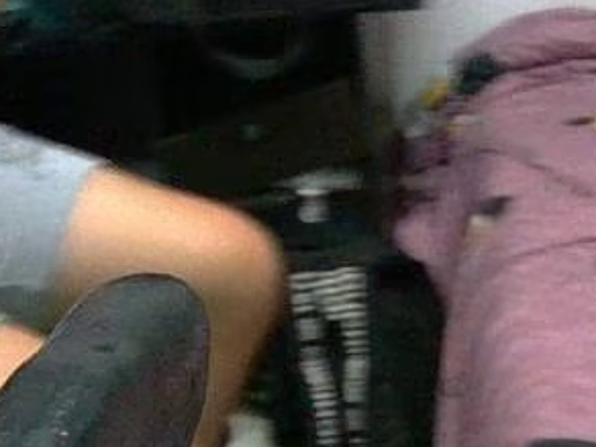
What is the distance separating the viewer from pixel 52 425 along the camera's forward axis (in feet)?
0.224

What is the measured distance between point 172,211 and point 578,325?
1.271ft

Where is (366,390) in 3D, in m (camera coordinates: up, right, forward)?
(-0.231, 0.094, 1.131)

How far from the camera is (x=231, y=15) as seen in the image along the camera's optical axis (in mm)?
1045

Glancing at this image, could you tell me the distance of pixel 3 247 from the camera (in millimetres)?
728

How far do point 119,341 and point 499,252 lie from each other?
876mm

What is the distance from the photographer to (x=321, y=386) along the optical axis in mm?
1129

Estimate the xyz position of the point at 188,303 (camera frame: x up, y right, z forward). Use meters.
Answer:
(-0.010, -0.013, 0.100)

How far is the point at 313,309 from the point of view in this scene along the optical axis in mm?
1133

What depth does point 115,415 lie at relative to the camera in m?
0.073

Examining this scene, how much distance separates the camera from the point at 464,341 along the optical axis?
0.898m

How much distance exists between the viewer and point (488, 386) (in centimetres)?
75.0

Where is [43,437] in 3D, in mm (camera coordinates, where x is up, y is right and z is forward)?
(-17, -19, 67)

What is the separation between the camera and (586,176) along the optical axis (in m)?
1.024
